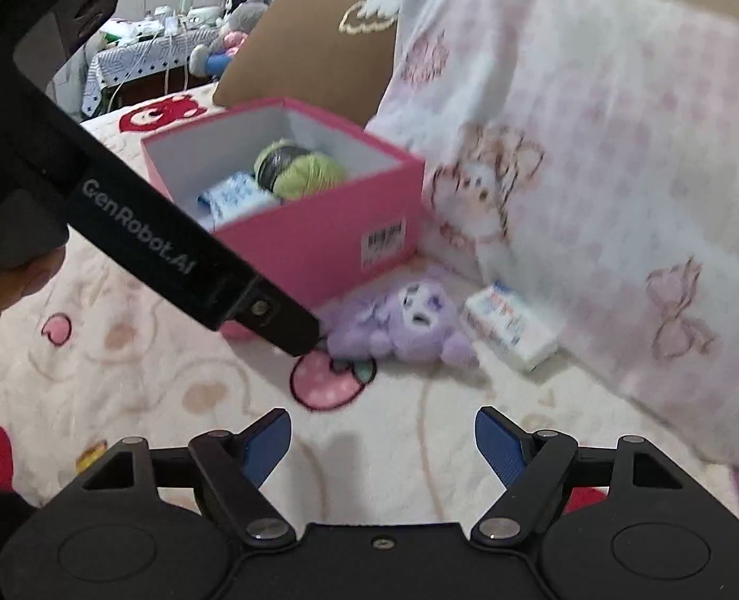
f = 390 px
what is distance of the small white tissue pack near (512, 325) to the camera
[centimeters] Approx. 30.1 cm
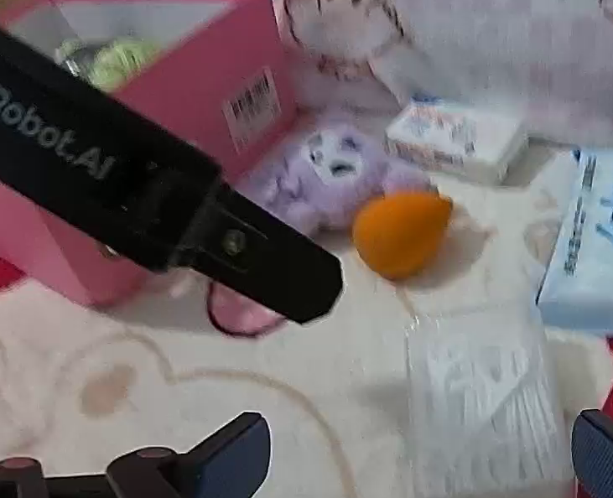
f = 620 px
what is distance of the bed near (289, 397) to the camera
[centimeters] Approx. 28.0 cm
